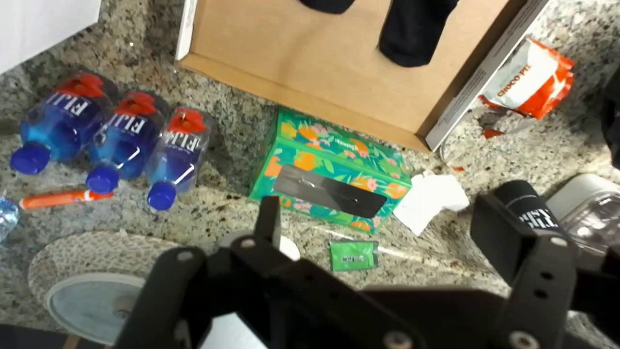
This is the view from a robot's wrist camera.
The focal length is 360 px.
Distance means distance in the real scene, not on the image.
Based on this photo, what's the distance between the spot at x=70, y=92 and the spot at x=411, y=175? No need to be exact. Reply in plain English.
The real-world distance between the spot at x=70, y=92 and the spot at x=411, y=175 is approximately 0.52 m.
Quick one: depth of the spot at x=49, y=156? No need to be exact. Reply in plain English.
The camera is separated from the spot at x=49, y=156 by 0.40 m.
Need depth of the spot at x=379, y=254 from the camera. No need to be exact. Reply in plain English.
Looking through the camera, the spot at x=379, y=254 is about 0.60 m away.
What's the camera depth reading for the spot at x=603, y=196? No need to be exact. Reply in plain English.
The spot at x=603, y=196 is at a depth of 0.61 m.
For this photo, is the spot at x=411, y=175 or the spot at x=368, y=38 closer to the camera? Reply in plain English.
Comparing the spot at x=411, y=175 and the spot at x=368, y=38, the smaller distance from the camera belongs to the spot at x=368, y=38.
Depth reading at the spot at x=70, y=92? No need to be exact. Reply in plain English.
The z-distance from the camera to the spot at x=70, y=92 is 0.45 m.
